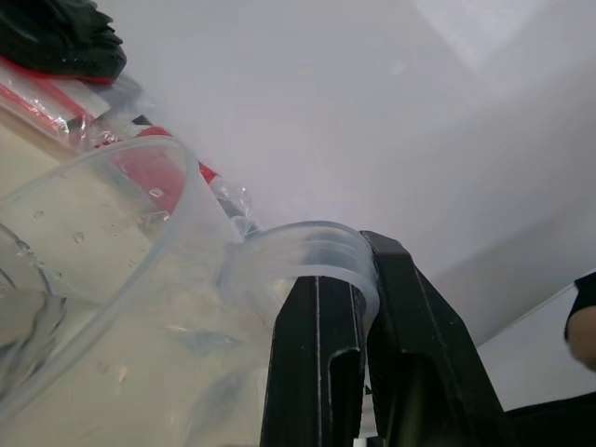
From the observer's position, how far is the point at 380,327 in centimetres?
6.7

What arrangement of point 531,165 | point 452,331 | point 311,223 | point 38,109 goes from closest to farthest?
point 452,331
point 311,223
point 38,109
point 531,165

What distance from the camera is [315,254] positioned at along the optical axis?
0.07 meters

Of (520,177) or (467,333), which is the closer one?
(467,333)

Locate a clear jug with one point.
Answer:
[113, 280]

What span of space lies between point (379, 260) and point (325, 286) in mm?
14

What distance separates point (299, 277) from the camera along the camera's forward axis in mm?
73

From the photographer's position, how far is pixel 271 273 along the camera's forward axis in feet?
0.25

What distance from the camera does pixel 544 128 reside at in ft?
2.66

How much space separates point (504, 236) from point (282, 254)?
91.2 cm

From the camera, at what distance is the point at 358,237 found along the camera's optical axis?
84mm

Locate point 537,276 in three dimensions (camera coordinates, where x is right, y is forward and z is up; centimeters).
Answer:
(57.0, 85.8, -12.2)

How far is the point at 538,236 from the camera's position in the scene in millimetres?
842

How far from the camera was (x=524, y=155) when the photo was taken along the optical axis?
32.26 inches

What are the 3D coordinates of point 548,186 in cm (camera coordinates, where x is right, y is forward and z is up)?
(57.2, 82.6, 8.4)

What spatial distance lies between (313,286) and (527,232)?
3.079 feet

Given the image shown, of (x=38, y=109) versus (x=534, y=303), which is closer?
(x=38, y=109)

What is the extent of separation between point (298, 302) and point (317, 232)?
2.1 cm
